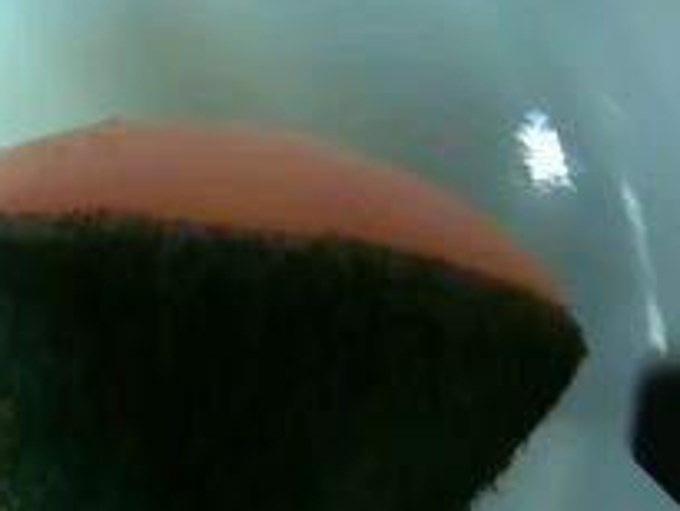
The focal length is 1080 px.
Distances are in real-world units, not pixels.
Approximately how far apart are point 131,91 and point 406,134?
0.04 meters

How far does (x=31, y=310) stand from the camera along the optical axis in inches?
2.54

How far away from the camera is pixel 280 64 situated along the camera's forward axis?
0.14 meters

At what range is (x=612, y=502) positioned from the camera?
0.569 ft

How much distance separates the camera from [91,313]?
0.06 m

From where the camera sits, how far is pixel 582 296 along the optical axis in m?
0.17

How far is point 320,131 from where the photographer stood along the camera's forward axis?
0.473 feet

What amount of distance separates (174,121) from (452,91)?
0.04m

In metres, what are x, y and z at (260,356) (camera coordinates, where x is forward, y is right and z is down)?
(0.066, -0.005, 0.006)

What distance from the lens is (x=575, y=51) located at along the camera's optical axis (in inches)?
6.01

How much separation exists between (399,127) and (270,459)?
0.09 m

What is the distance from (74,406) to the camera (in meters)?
0.06

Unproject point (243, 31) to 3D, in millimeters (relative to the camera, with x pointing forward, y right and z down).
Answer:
(136, -12, -28)

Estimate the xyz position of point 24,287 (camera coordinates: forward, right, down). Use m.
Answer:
(0.065, -0.020, 0.002)

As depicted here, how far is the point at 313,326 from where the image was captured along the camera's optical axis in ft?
0.22
